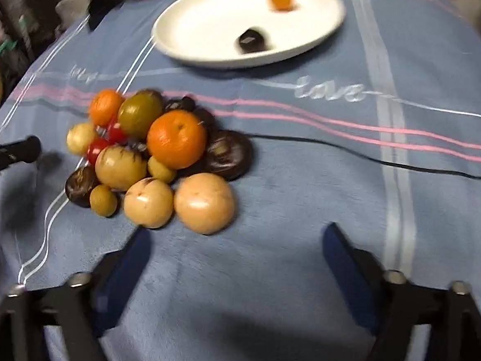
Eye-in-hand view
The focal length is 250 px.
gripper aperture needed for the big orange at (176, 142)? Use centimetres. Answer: 4.4 cm
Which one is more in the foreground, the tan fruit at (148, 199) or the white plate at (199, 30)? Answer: the tan fruit
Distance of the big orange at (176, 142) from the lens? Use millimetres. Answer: 179 mm
